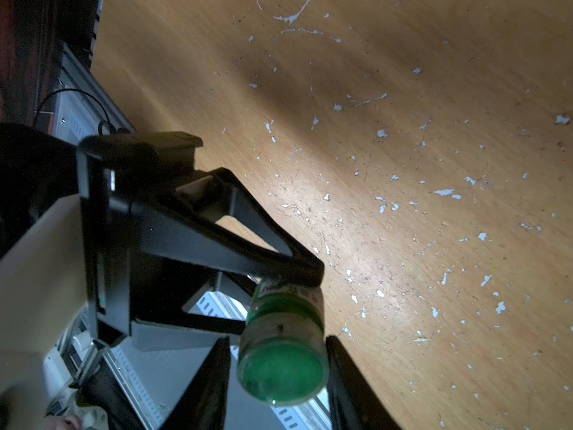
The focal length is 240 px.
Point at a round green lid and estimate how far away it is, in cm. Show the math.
Location: (283, 373)
Edges: (238, 369), (326, 374)
Apparent size = √((326 − 238)² + (374 − 369)²) = 88 px
True size ≈ 2.9 cm
Depth = focal length × true size ÷ apparent size = 240 × 2.9 ÷ 88 = 7.9 cm
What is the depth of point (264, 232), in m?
0.131
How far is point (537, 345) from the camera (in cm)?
20.1
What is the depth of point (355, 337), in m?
0.282
